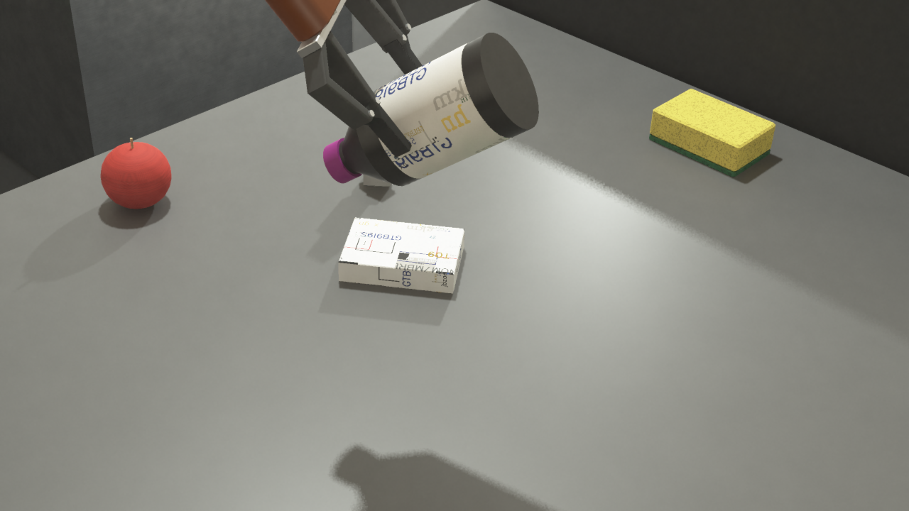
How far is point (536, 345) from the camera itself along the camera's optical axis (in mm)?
1029

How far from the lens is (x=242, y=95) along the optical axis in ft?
8.410

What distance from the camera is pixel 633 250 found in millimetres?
1145

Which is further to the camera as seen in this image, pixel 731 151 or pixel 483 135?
pixel 731 151

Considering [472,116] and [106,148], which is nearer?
[472,116]

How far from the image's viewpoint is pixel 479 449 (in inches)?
36.51

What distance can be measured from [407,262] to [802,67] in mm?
520

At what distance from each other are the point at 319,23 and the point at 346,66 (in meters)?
0.033

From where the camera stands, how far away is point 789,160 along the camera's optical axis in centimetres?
128.7

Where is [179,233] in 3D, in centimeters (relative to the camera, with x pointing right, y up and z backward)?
(-25.4, 2.0, -114.4)

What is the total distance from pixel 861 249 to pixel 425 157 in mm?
520

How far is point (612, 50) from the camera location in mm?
1501

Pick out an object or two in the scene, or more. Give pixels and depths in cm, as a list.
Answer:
- bottle (443,114): 80.7 cm
- sponge (711,132): 125.6 cm

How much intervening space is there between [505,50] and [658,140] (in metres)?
0.508

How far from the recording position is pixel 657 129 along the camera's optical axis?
1.299 m

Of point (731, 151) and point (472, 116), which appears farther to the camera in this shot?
point (731, 151)

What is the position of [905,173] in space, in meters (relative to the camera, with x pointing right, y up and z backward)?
(0.468, 0.085, -1.288)

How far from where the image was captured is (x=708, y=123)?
1272 millimetres
